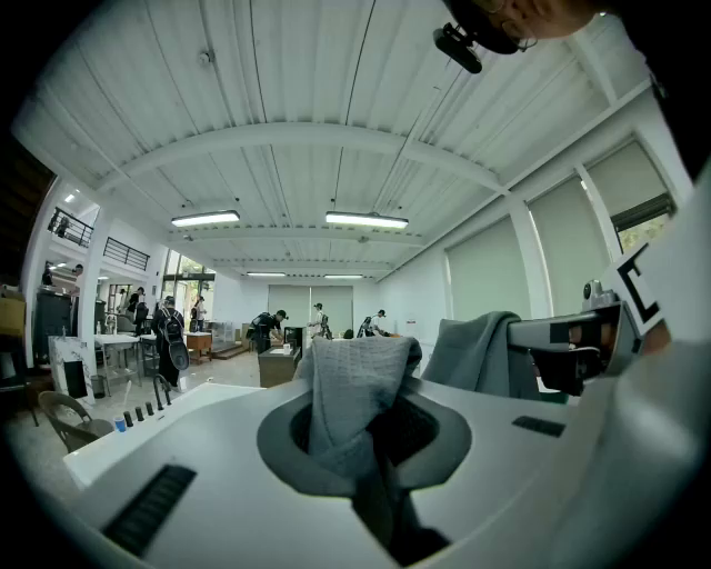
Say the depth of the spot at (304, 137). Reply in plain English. Relative to the camera, the spot at (304, 137) sits at a depth of 1.12 metres.
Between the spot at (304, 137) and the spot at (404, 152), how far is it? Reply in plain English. Measured in 3D, the distance from the spot at (404, 152) to the spot at (304, 137) is 0.90 metres.
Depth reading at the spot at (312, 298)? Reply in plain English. The spot at (312, 298) is at a depth of 4.99 metres.
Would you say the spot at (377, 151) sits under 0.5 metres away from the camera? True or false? False
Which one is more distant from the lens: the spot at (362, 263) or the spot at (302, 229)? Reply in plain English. Comparing the spot at (362, 263) with the spot at (302, 229), the object at greater depth is the spot at (362, 263).
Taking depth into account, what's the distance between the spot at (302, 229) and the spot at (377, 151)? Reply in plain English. As the crow flies, the spot at (302, 229) to the spot at (377, 151) is 2.04 metres.
